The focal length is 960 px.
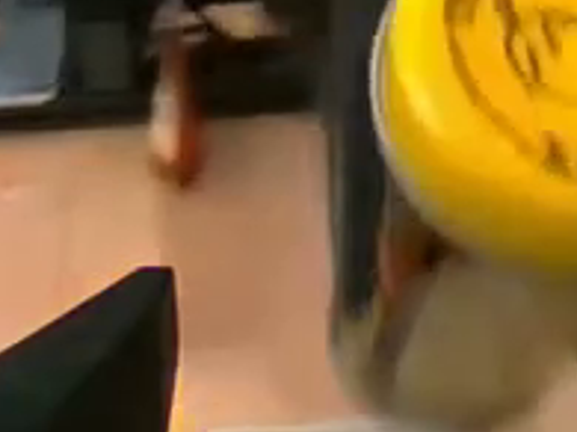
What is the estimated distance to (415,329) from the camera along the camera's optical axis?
136 millimetres

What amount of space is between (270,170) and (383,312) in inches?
15.60

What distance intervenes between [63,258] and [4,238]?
37mm

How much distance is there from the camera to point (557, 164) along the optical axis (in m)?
0.102

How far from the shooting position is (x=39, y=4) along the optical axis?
2.208ft

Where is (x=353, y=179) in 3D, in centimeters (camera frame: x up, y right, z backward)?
(0.6, 1.0, -15.1)

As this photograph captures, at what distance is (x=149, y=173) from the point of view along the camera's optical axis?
20.94 inches

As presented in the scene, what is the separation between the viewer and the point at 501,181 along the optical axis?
0.334 feet

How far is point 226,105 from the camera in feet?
1.923

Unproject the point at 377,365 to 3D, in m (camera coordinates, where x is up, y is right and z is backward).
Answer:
(-0.023, 0.014, -0.149)

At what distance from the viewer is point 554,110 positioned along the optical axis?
0.344 ft

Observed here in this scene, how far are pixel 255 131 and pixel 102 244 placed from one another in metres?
0.132

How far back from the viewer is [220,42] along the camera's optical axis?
23.68 inches

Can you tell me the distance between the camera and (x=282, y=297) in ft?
1.453

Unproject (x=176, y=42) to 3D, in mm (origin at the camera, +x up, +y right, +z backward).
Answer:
(92, -59, -502)
